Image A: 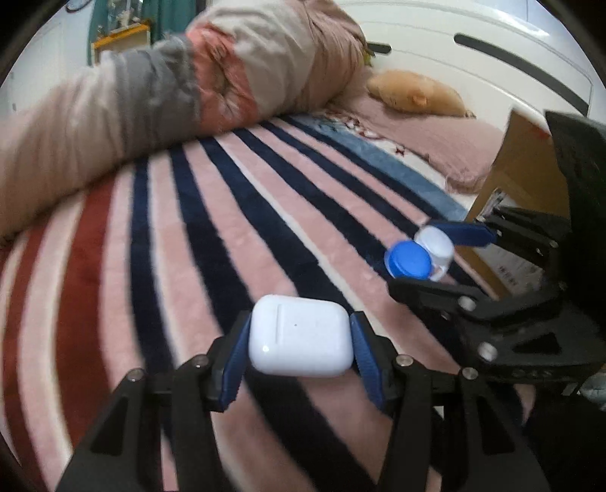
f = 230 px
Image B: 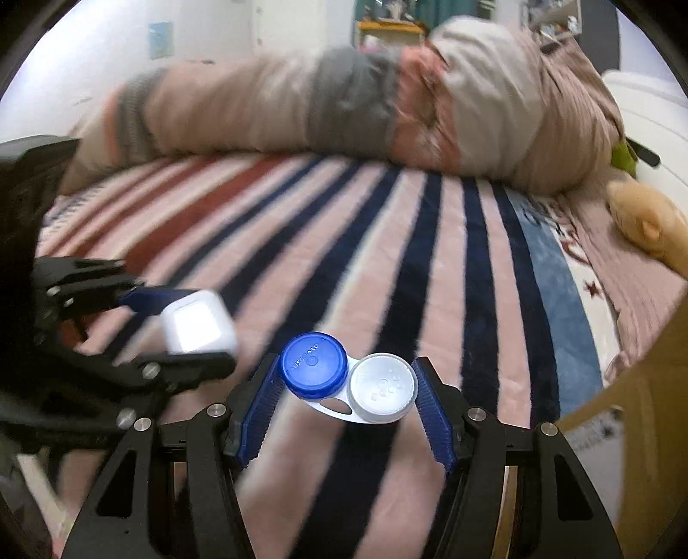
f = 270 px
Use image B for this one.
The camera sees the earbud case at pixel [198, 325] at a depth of 5.2 inches.
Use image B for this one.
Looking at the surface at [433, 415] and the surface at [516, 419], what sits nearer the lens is the surface at [433, 415].
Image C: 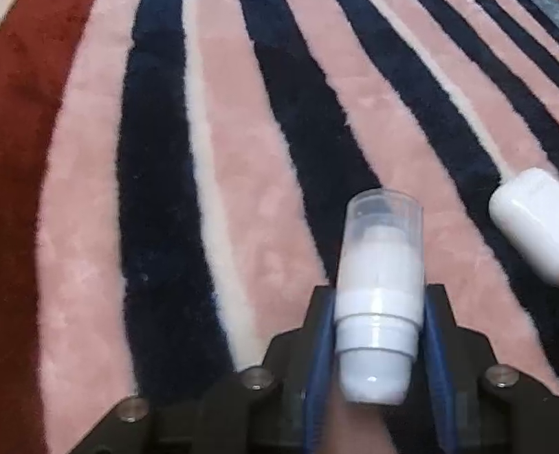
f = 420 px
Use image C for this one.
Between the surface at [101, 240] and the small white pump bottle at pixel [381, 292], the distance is 3.9 inches.
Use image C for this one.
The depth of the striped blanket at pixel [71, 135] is 6.6 inches.
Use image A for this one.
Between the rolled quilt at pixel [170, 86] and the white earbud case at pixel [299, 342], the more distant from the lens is the rolled quilt.
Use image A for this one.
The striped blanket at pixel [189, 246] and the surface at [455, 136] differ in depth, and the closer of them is the striped blanket at pixel [189, 246].
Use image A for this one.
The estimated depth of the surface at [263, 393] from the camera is 5.0 inches.
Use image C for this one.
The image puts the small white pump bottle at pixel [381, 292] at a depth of 4.2 inches.
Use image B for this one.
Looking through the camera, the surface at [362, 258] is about 9.8 inches away.
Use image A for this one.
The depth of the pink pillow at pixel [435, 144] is 13.8 inches.
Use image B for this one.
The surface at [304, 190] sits 13.9 inches from the camera.
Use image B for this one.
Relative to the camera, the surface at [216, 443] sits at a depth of 2.4 inches.
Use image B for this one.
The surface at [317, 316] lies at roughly 7.8 inches from the camera.
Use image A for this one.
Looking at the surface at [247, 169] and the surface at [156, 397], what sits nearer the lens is the surface at [156, 397].
